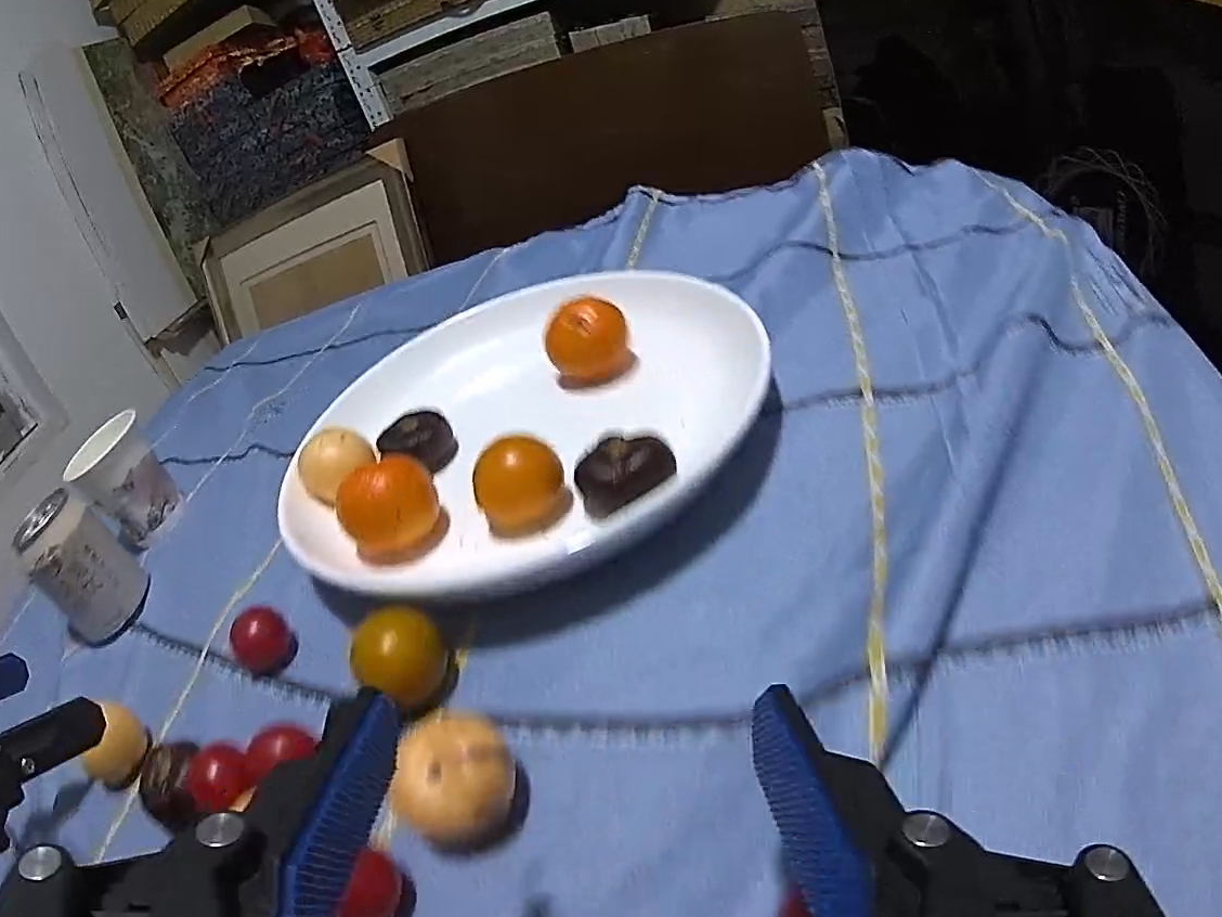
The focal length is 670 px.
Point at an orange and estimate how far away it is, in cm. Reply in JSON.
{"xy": [587, 328], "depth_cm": 34.2}
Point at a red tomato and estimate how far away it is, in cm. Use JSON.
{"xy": [215, 779], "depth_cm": 21.1}
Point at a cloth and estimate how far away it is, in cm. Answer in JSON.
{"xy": [1093, 525], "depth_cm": 19.0}
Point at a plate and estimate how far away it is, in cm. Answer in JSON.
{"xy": [696, 383], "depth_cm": 32.6}
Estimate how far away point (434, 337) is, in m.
0.410
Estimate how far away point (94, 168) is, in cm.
111.5
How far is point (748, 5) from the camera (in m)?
0.946
